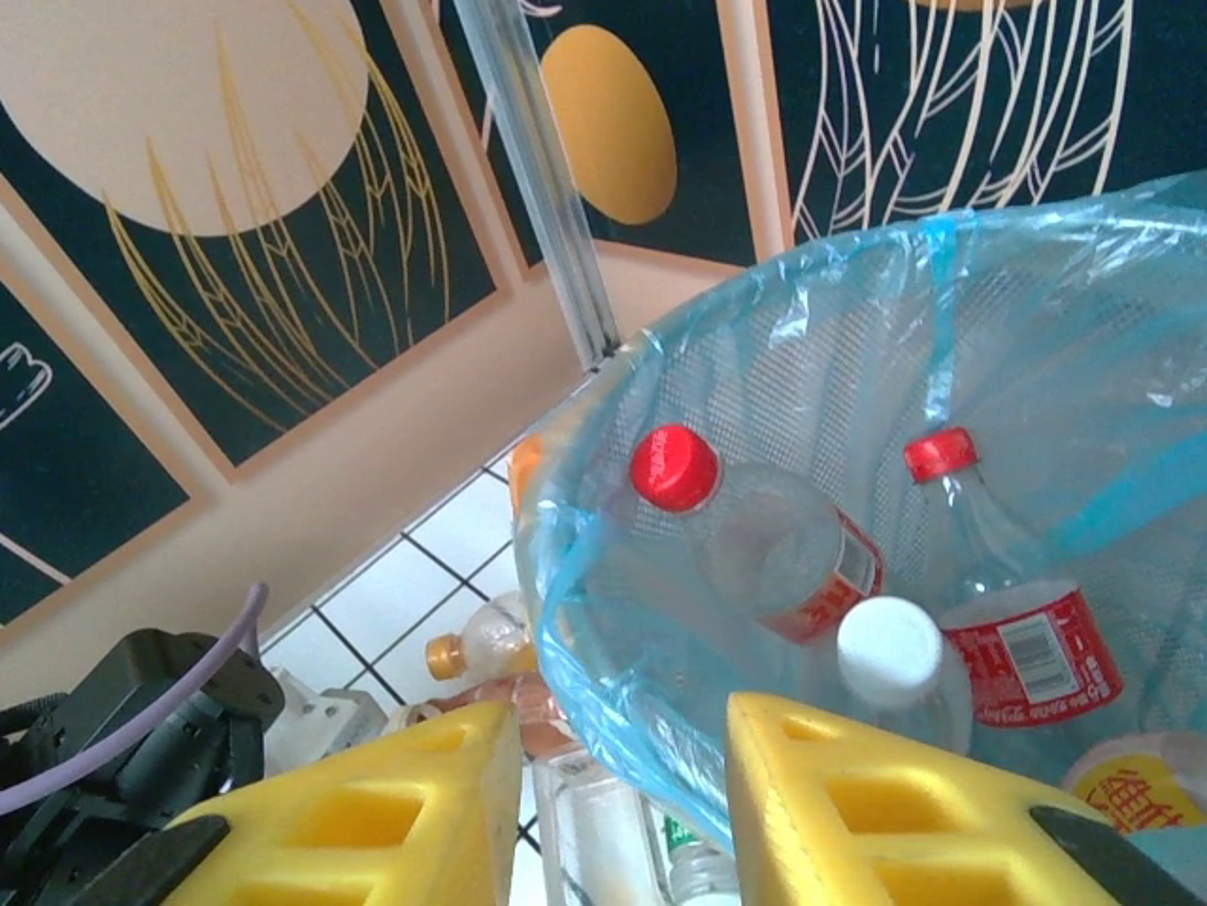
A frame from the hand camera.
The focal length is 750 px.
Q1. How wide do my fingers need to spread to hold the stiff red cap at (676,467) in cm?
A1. roughly 3.1 centimetres

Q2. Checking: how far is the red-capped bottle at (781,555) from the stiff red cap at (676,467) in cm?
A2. roughly 6.3 centimetres

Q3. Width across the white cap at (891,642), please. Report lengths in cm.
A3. roughly 3.1 centimetres

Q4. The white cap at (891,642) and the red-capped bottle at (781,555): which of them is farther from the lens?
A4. the red-capped bottle

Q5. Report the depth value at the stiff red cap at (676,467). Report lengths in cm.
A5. roughly 26.4 centimetres

